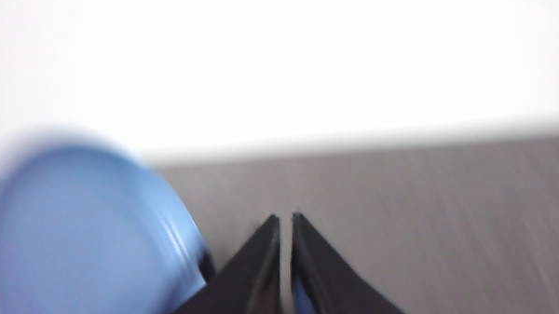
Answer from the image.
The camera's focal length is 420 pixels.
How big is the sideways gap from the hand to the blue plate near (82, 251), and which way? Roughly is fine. Left by 15 centimetres
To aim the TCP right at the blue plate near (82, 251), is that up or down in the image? Down
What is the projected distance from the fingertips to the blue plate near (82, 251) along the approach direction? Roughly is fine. Roughly 15 centimetres
